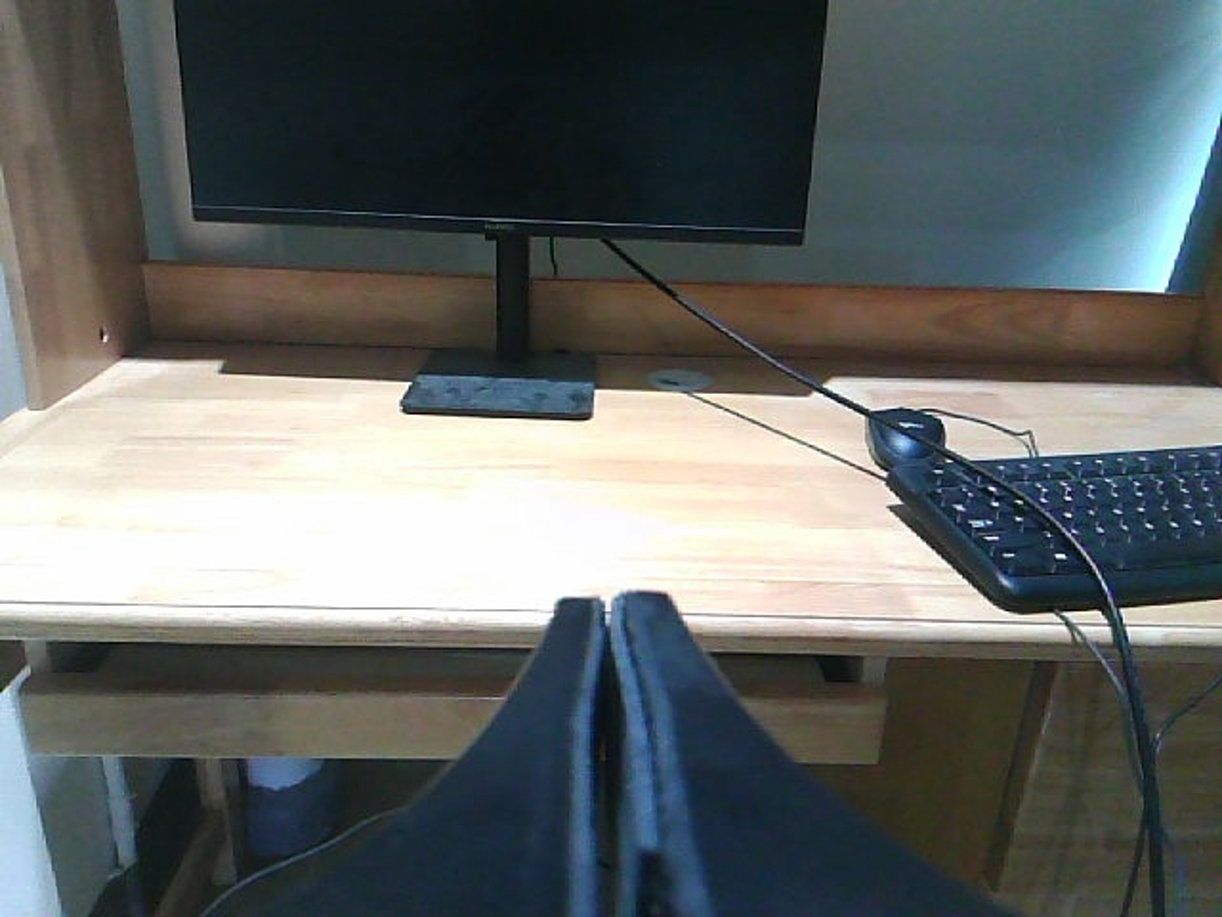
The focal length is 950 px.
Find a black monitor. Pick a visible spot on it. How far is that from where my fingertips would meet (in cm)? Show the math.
Where the fingertips would meet: pixel (616, 664), depth: about 12.0 cm
Black monitor: pixel (510, 123), depth: about 81.9 cm
Forward = object depth - fingertip depth = 81.9 - 12.0 = 69.9 cm
Right of the fingertips: about -9.1 cm
Down from the fingertips: about -29.2 cm
Total distance = sqrt(forward^2 + right^2 + down^2) = sqrt(69.9^2 + (-9.1)^2 + (-29.2)^2) = 76.3 cm
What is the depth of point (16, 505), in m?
0.658
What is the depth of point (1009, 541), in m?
0.605
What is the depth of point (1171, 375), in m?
1.056
